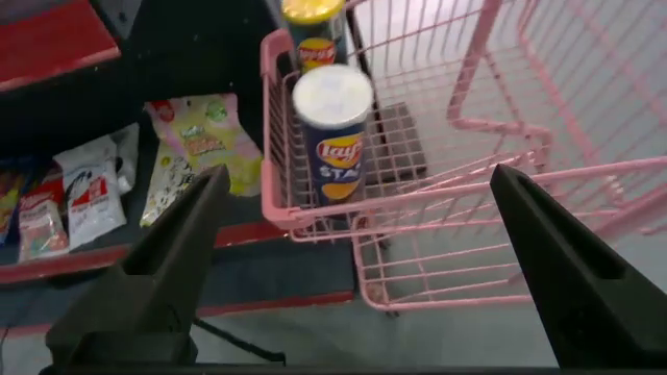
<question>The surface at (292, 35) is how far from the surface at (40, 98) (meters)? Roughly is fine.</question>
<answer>0.67 meters</answer>
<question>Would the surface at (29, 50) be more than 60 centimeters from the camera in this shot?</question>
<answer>No</answer>
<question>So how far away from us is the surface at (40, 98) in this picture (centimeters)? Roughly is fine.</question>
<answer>73 centimeters</answer>
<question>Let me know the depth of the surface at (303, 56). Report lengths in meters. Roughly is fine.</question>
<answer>0.40 meters</answer>
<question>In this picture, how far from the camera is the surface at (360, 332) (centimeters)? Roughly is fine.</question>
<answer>96 centimeters</answer>
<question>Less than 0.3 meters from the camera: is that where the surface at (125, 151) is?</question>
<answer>No</answer>
